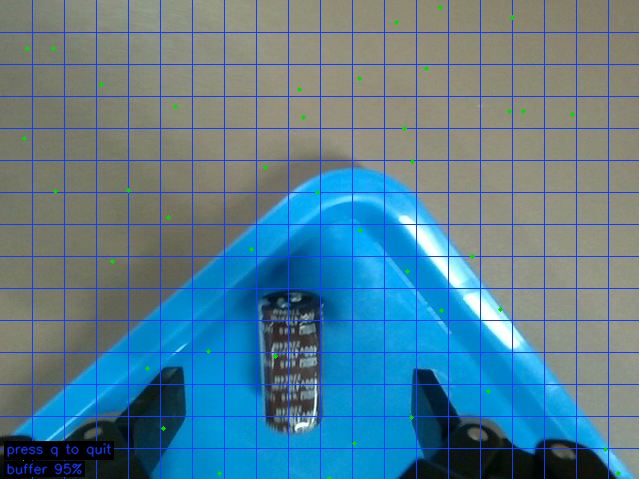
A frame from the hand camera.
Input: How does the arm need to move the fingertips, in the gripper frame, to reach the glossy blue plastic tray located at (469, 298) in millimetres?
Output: Right 75 mm, up 37 mm, forward 9 mm
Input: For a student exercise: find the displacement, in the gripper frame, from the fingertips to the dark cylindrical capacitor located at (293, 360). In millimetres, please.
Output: Left 3 mm, up 10 mm, forward 6 mm
